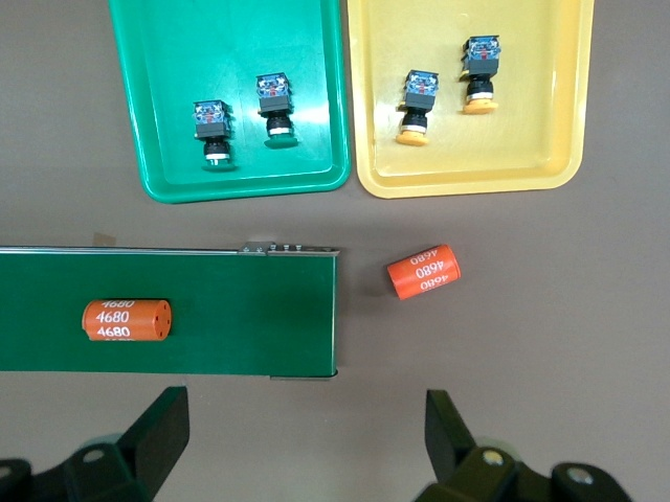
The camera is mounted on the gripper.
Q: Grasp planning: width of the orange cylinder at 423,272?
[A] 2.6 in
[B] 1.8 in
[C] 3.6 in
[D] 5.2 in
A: B
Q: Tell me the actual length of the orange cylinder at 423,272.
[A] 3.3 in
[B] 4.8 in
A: A
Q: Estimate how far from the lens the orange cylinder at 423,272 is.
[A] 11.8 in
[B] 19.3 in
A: B
